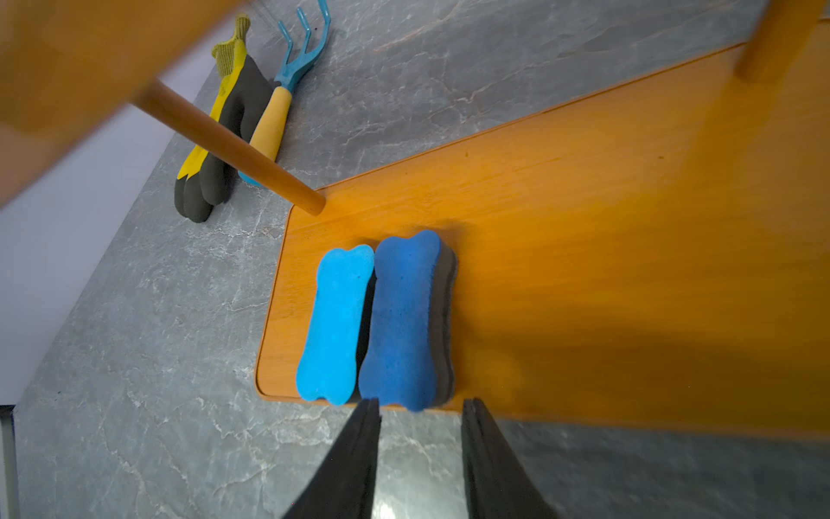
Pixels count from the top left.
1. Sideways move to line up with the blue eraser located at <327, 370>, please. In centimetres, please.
left by 4.2 cm
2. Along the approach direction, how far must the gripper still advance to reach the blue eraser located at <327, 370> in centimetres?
3.4 cm
